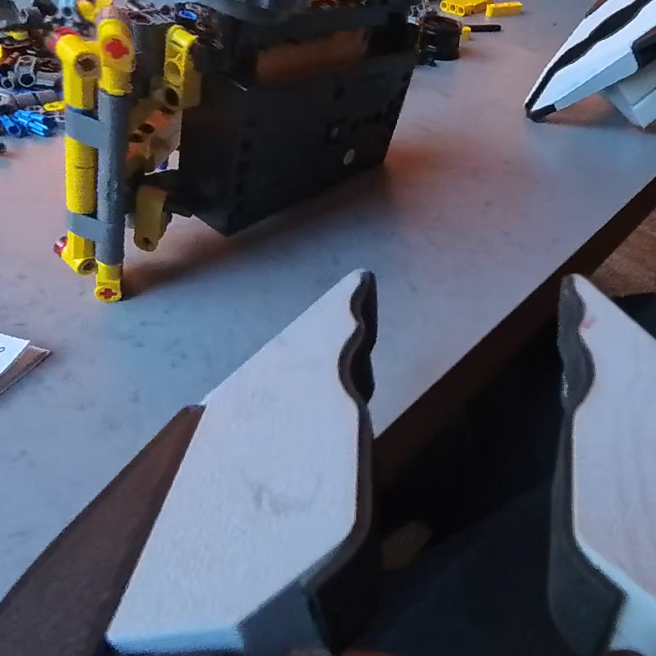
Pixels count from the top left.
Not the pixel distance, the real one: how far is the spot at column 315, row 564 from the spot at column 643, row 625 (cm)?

Approximately 3.7 cm

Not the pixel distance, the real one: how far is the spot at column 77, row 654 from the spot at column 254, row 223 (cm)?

Approximately 18.6 cm

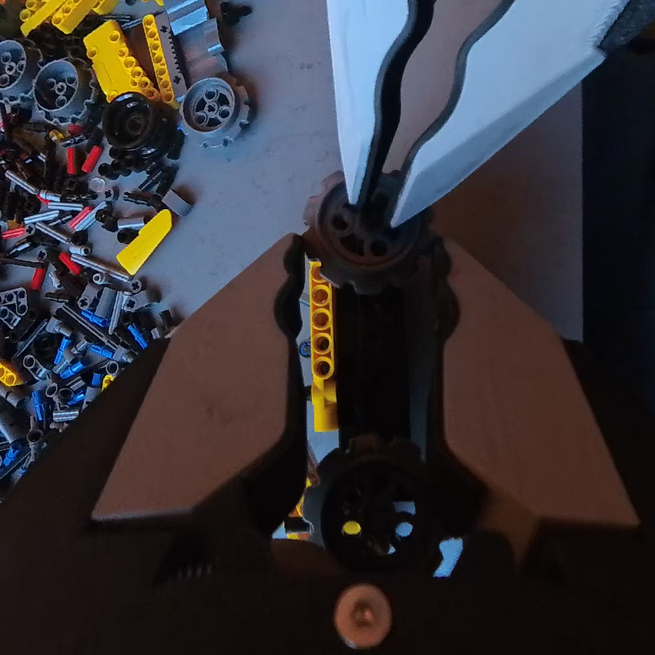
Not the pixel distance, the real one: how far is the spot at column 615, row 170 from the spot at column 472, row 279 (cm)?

Approximately 24.1 cm

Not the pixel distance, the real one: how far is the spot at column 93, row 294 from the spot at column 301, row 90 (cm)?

Approximately 15.6 cm

